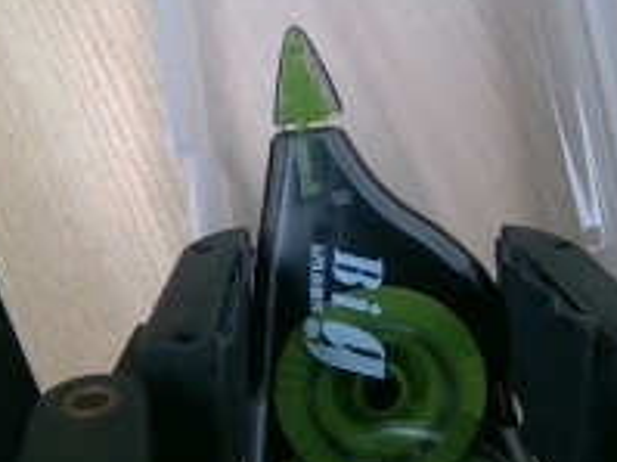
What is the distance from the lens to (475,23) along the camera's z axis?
0.131 metres

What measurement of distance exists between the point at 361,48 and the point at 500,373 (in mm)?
72

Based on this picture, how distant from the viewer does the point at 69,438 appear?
0.062 meters

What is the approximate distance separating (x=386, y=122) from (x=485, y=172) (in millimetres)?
21

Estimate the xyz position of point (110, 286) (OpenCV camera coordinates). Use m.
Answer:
(-0.039, 0.011, 0.132)

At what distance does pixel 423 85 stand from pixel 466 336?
6.0 centimetres

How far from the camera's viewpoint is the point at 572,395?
0.075 meters

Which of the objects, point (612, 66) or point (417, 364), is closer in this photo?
point (417, 364)

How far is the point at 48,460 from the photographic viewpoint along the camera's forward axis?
6.0 centimetres

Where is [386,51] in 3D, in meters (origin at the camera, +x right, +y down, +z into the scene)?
(0.015, -0.035, 0.132)

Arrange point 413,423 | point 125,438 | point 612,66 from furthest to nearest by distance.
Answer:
point 612,66
point 413,423
point 125,438

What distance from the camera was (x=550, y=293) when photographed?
81 mm

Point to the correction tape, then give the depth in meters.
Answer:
[361,339], 0.088 meters

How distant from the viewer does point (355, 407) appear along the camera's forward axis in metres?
0.088

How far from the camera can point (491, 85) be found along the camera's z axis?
0.129 metres

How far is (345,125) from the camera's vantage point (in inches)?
5.17

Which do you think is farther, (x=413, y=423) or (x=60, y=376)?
(x=60, y=376)
